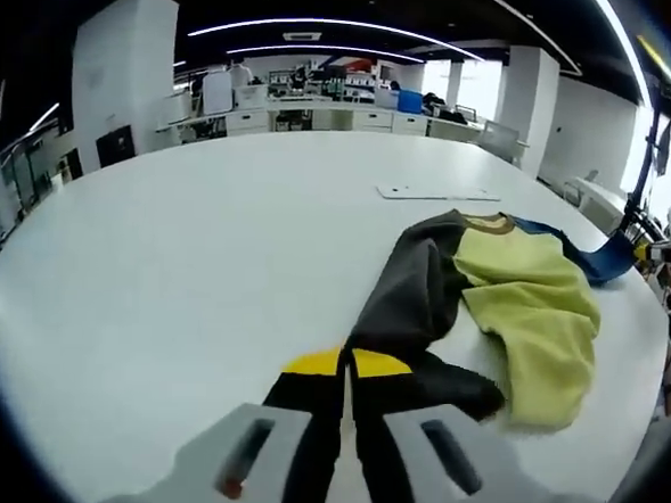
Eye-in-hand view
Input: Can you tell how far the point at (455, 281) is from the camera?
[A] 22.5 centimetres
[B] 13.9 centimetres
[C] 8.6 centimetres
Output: A
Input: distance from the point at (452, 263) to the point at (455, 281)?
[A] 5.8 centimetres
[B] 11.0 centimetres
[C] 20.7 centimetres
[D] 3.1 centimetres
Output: D
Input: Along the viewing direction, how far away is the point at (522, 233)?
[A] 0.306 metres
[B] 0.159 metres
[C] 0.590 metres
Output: A
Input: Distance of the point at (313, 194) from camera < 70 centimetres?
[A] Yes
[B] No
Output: A
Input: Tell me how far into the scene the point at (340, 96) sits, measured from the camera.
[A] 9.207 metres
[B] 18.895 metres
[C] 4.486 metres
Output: C
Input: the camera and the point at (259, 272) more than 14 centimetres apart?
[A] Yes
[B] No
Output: A
